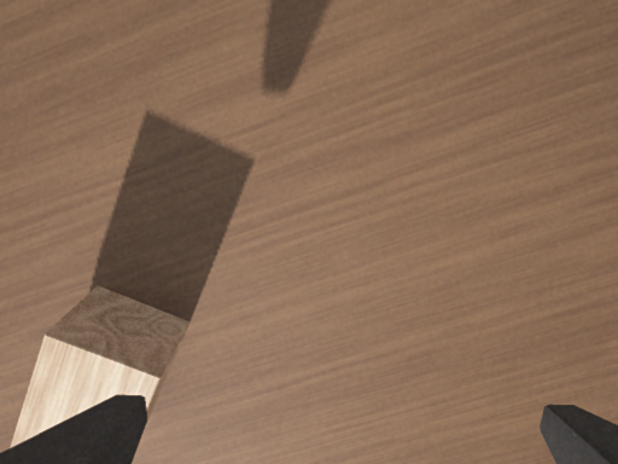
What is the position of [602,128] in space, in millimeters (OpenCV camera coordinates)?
(86, -30, 126)

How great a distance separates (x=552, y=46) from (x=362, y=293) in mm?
90

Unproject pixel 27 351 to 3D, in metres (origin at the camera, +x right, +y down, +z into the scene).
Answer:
(-0.098, 0.041, 0.150)

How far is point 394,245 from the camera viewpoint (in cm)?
13.7

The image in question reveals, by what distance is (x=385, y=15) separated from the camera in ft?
0.383

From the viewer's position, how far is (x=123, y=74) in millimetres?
122

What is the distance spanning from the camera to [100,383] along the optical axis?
0.387 ft

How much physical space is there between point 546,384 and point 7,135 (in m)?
0.194

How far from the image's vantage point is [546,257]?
5.44 inches

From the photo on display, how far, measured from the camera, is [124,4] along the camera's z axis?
4.57 inches

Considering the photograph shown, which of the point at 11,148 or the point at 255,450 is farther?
the point at 255,450

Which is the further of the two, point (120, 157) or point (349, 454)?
point (349, 454)

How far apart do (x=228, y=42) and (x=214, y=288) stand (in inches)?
2.95

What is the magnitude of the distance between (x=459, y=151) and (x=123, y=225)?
0.106 meters

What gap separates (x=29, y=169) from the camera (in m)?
0.130

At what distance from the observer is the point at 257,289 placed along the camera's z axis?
14.2cm

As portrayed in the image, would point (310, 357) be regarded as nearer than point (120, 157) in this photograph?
No
